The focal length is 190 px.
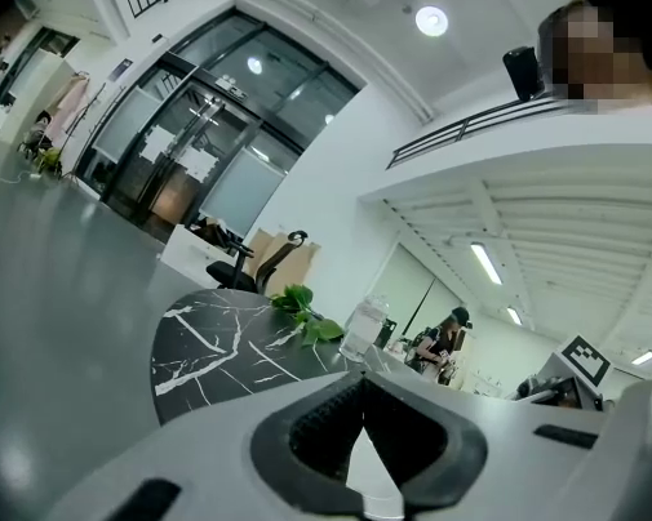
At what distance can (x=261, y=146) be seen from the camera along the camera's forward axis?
3119 millimetres

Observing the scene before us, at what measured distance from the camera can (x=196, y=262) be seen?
7.673 feet

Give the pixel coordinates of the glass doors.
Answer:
[212,128]

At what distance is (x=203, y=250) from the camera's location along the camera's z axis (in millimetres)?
2349

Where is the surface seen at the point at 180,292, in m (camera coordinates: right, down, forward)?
(-1.872, 0.363, 2.254)

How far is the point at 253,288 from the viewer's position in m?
1.949

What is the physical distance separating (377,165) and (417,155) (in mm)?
812

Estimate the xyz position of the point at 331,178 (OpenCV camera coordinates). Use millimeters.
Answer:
(61, -1387, 3209)

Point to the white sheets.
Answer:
(165,145)

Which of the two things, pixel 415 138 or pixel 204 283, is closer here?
pixel 204 283

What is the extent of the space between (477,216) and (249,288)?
2975mm

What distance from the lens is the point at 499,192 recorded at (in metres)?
1.628

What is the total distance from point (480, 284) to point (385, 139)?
13.298ft

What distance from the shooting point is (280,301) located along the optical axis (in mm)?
647

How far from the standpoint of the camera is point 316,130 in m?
3.341

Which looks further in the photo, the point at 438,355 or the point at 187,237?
the point at 187,237

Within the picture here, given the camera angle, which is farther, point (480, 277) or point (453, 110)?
point (480, 277)

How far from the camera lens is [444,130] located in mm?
2379

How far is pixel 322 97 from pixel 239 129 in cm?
171.2
